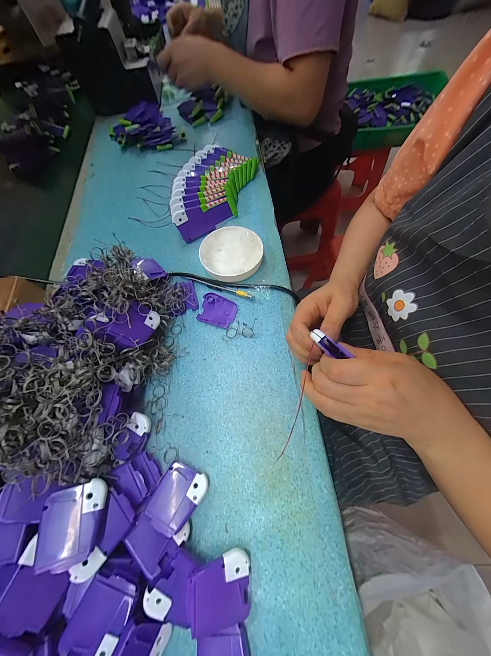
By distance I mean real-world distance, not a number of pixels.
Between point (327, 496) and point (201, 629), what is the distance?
16.6cm

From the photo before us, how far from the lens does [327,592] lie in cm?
22.0

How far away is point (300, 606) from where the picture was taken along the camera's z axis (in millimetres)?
217

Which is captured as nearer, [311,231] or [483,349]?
[483,349]

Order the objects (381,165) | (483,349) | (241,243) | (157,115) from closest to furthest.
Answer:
(483,349) < (241,243) < (157,115) < (381,165)

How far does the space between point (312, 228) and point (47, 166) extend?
122.6cm

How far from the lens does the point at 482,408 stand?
7.25 inches

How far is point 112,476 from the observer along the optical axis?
24.4 cm

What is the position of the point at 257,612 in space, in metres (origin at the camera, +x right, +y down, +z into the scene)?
(0.012, 0.287, 0.218)

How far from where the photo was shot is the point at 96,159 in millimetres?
541

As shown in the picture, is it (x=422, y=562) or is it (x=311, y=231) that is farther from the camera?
(x=311, y=231)

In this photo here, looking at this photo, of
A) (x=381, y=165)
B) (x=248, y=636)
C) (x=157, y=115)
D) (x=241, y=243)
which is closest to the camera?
(x=248, y=636)

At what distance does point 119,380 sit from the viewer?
27.6 centimetres

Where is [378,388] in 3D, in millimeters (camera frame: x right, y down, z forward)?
(110, 50, 179)

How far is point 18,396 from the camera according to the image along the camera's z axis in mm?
202

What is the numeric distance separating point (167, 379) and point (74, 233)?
0.370 meters

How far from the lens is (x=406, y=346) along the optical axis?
0.786 ft

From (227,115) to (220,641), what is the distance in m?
0.917

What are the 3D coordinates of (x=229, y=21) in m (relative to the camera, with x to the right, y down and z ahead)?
(-0.037, -0.711, 0.503)

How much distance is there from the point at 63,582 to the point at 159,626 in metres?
0.100

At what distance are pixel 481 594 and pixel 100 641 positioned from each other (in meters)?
0.712

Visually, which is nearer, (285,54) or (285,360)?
(285,360)

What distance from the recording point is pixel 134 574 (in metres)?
0.215
